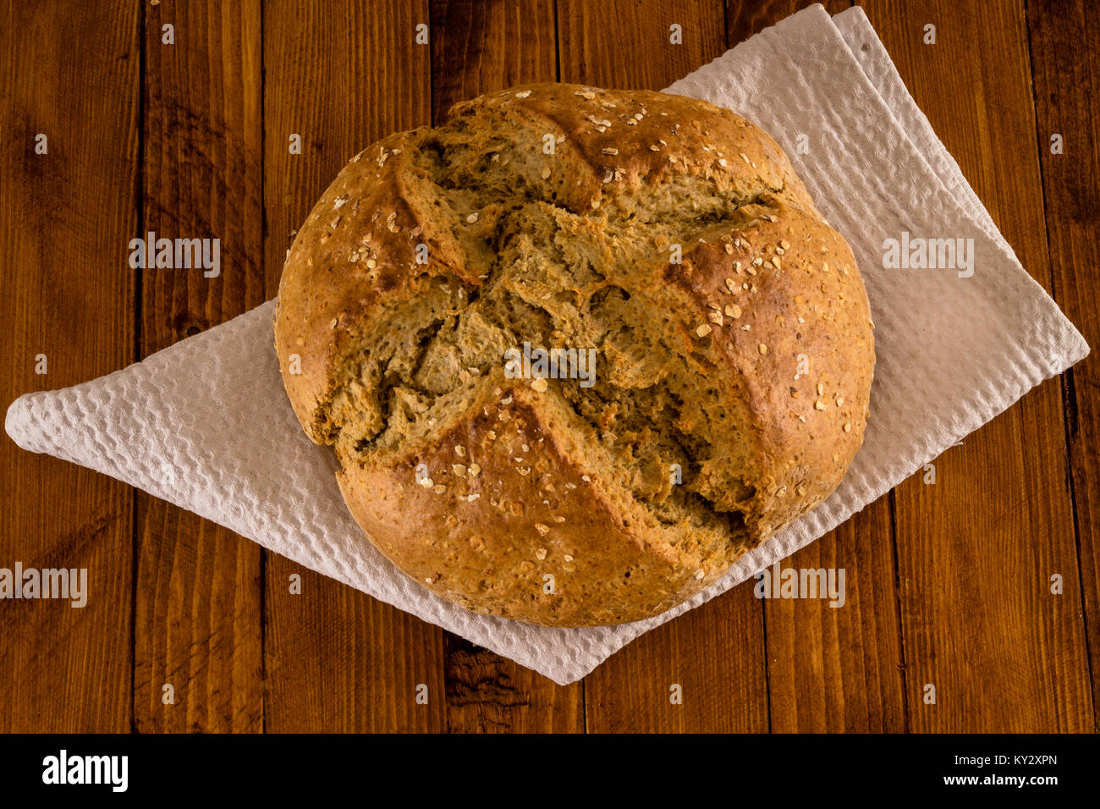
Query: Is the round bread loaf near (574, 348) more than 20 cm from where the picture was taken? Write 1 for yes and 0 for no.
Result: 1
Query: What's the spatial distance between the round bread loaf near (574, 348) and the spot at (135, 307)?
Result: about 23.2 cm
Query: i need the depth for the spot at (58, 589)
Result: about 58.6 cm
Query: How far is it from the spot at (151, 667) over to the spot at (58, 589)?
Result: about 5.4 cm
